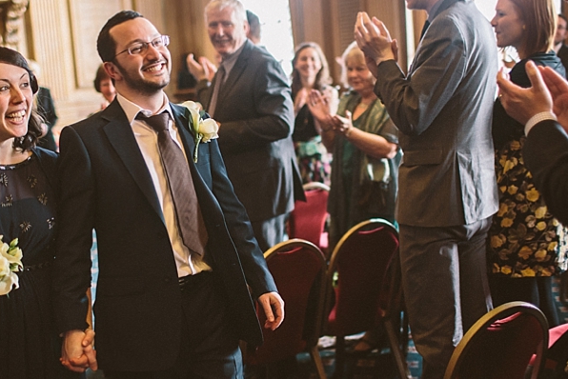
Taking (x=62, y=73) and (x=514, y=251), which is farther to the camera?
(x=62, y=73)

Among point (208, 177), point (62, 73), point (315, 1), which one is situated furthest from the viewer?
point (62, 73)

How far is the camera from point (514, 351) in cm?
193

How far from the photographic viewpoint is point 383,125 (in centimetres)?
408

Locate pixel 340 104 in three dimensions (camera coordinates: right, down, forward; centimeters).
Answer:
(36, -55, 456)

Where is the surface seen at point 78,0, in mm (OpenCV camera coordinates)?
(-3546, -3270, 11806)

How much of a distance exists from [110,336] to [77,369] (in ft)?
0.46

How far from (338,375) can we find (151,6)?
10.1 m

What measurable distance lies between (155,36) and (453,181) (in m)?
1.30

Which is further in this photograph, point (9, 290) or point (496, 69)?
point (496, 69)

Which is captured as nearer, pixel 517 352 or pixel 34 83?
pixel 517 352

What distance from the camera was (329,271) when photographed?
3.06 metres

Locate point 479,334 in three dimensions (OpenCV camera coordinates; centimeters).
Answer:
(50, 38, 183)

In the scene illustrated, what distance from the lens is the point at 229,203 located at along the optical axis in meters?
2.36

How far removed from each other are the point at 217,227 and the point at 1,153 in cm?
80

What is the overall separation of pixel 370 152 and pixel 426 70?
1.22 metres

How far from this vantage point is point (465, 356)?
183cm

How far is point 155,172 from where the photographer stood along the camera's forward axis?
222 centimetres

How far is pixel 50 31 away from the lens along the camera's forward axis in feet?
37.9

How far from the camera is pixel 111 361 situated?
6.96 ft

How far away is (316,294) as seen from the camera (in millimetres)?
3053

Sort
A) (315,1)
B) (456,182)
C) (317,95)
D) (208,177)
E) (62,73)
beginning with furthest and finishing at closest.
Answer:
(62,73)
(315,1)
(317,95)
(456,182)
(208,177)

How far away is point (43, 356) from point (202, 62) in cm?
292
